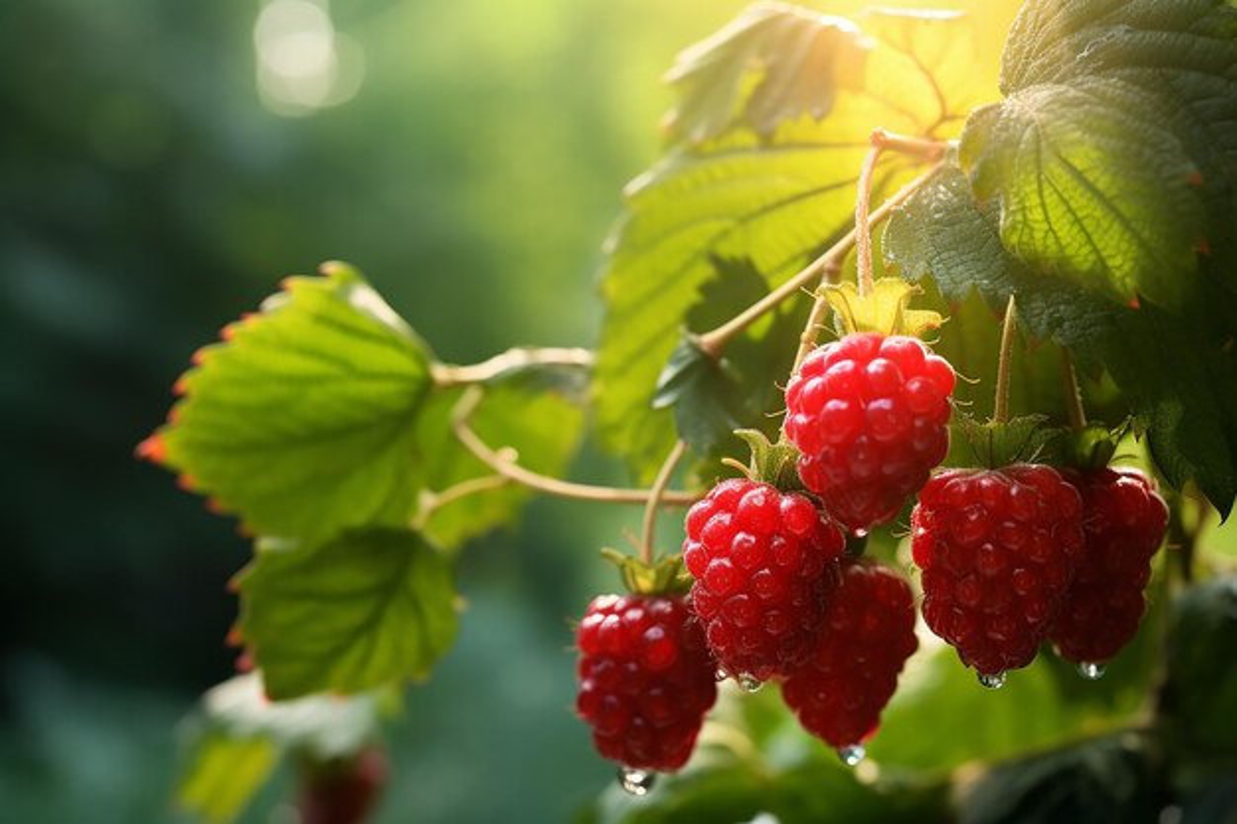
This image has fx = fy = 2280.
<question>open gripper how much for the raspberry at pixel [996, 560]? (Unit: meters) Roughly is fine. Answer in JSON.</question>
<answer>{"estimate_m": 0.02}</answer>
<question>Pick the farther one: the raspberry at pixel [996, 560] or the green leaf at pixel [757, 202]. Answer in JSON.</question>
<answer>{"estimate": "green leaf"}</answer>
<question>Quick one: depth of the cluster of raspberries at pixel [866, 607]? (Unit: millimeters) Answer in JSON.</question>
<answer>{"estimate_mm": 233}</answer>
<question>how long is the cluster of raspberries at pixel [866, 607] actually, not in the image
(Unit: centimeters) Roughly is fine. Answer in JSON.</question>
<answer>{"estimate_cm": 6}</answer>
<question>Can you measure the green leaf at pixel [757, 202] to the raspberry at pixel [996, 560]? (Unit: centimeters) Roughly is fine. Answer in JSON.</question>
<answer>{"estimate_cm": 8}</answer>
